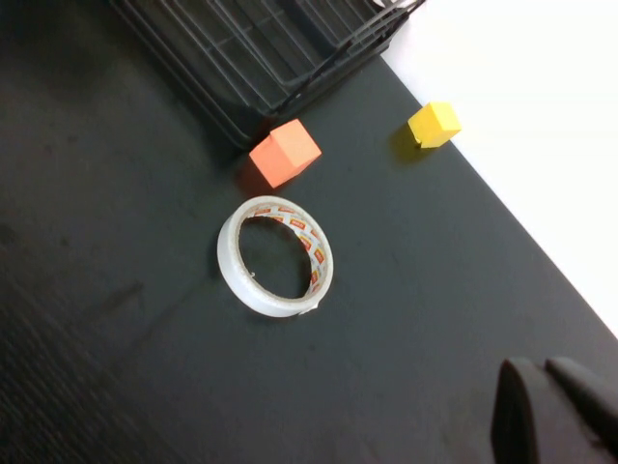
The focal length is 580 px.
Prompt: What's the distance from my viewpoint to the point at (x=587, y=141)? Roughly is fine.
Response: Approx. 66 centimeters

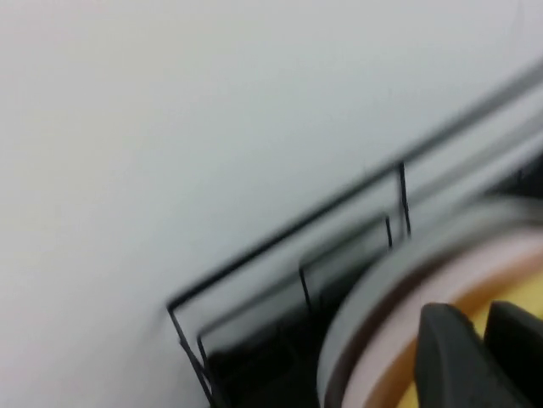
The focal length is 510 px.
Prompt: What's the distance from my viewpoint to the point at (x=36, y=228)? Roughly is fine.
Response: Approx. 34 centimeters

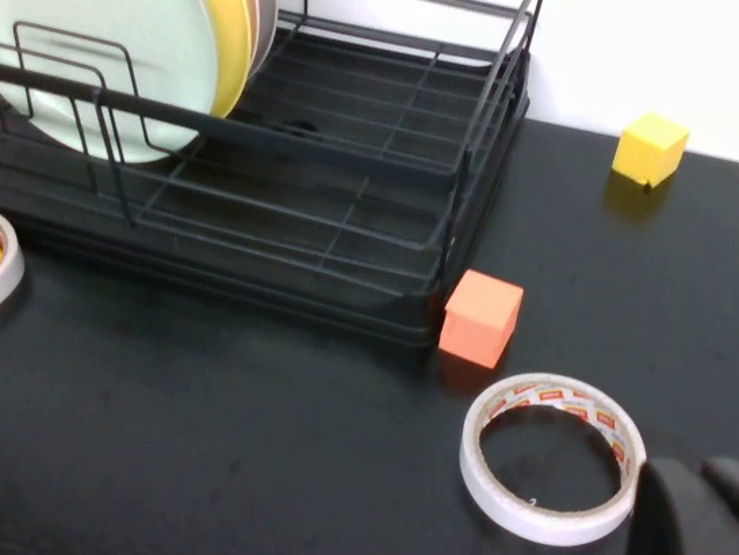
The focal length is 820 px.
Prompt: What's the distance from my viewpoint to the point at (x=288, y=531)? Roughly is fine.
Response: Approx. 42 centimeters

